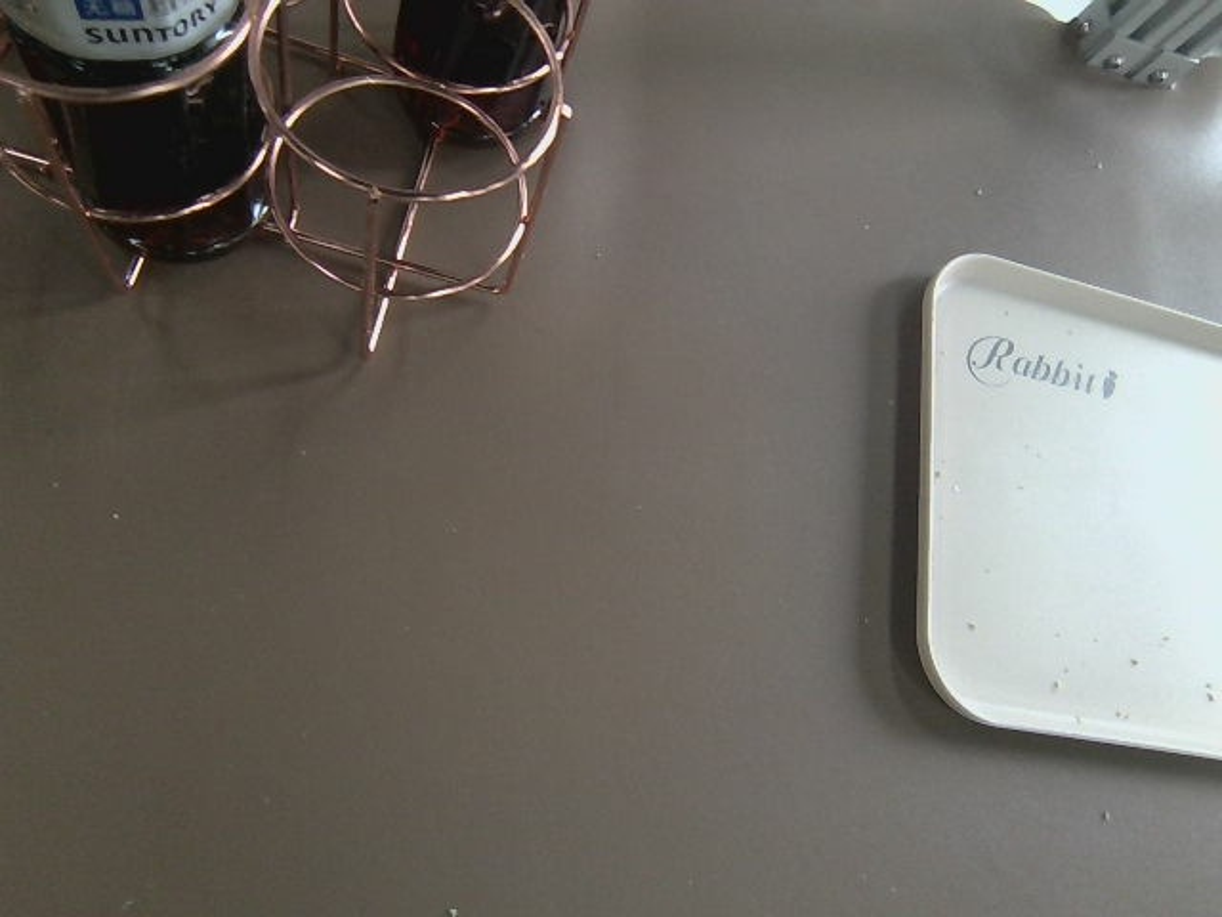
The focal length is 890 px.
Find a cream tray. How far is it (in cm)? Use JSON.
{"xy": [1089, 554], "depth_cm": 40.9}
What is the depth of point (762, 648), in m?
0.35
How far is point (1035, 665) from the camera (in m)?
0.38
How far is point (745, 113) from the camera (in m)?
0.43
